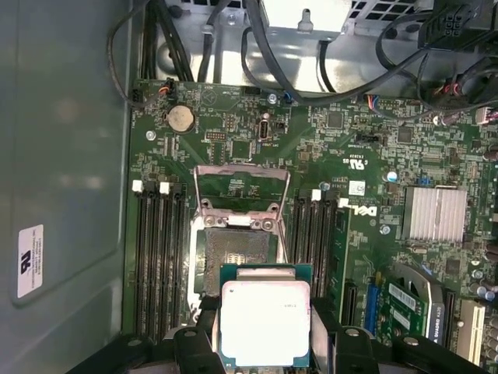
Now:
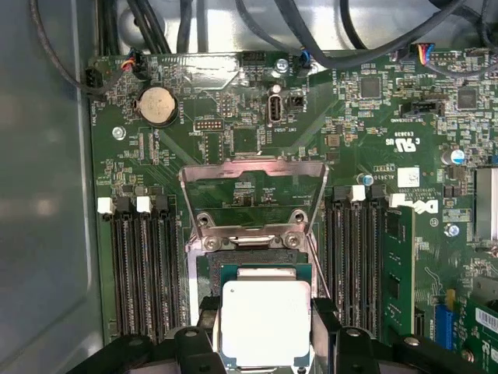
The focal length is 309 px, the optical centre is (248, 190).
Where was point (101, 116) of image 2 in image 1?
[139, 122]
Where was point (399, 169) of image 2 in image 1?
[350, 181]
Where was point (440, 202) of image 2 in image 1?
[378, 208]
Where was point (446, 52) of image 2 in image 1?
[392, 100]
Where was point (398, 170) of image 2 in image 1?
[349, 182]
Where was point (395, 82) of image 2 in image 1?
[353, 118]
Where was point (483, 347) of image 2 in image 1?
[390, 309]
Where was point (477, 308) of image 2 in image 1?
[390, 284]
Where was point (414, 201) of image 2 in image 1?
[359, 206]
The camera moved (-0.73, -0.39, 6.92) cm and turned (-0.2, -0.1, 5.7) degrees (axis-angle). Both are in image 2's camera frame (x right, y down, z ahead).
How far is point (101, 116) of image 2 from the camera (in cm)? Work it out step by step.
Same point in image 1: (139, 122)
Lens distortion: small
Without the rotation = (139, 122) rotated by (0.2, 0.1, -5.7) degrees = (133, 132)
Parallax in x = 133 − 101 = 32 px
Pixels from centre = 133 − 248 = -115 px
Depth = (focal length × move right − pixels from centre × move ahead) / parallax = (309 × (-0.73) − (-115) × 6.92) / 32 = (-225.57 − (-795.8)) / 32 = 570.23 / 32 = 17.8 cm
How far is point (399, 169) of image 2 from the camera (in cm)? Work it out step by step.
Same point in image 1: (350, 181)
Lens distortion: small
Without the rotation = (350, 181) rotated by (0.2, 0.1, -5.7) degrees = (349, 170)
Parallax in x = 349 − 399 = -50 px
Pixels from centre = 349 − 248 = 101 px
Depth = (focal length × move right − pixels from centre × move ahead) / parallax = (309 × (-0.73) − 101 × 6.92) / (-50) = (-225.57 − 698.92) / (-50) = -924.49 / (-50) = 18.5 cm
